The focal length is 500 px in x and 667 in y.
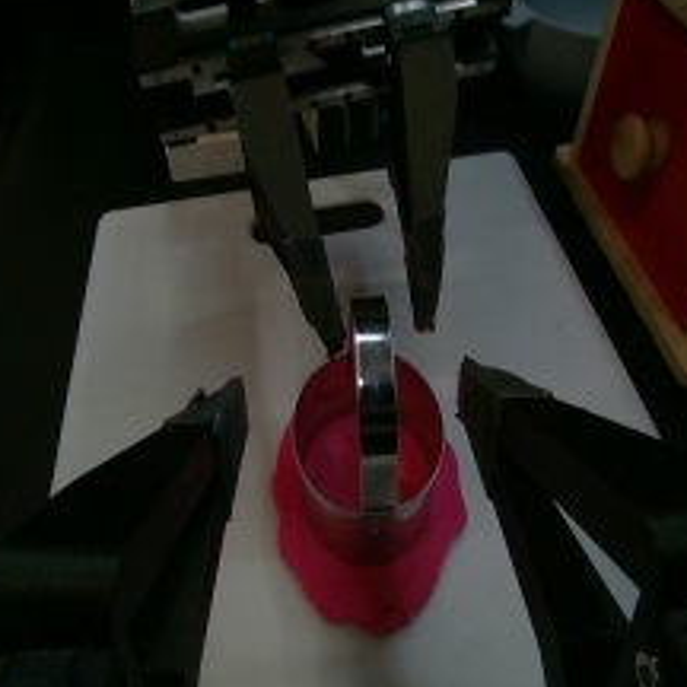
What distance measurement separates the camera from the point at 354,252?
303 mm

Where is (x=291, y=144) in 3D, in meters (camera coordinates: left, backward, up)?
(0.019, -0.176, 0.053)

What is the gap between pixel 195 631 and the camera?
0.10 metres

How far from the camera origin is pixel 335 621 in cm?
19.5

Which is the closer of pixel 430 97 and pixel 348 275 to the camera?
pixel 430 97

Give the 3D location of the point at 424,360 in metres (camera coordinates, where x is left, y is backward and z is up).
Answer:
(-0.042, -0.261, -0.007)

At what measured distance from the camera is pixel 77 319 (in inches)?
10.91

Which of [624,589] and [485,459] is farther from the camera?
[624,589]

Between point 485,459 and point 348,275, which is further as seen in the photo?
point 348,275

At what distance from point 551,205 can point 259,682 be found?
271mm

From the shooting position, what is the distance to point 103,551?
7.2cm

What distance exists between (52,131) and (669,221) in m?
0.41

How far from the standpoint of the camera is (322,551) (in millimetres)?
205

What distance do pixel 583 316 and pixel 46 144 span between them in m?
0.38

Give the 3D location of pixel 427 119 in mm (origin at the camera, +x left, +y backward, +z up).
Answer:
(-31, -182, 62)

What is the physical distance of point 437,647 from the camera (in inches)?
7.53

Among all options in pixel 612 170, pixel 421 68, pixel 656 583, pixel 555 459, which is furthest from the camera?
pixel 612 170

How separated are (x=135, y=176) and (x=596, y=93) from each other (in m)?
0.30

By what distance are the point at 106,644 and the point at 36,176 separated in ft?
1.17

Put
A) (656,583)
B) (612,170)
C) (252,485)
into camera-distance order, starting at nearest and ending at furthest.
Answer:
1. (656,583)
2. (252,485)
3. (612,170)

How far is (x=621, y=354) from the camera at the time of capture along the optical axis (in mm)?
263

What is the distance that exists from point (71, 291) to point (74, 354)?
0.04 meters

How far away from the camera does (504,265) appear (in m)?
0.30
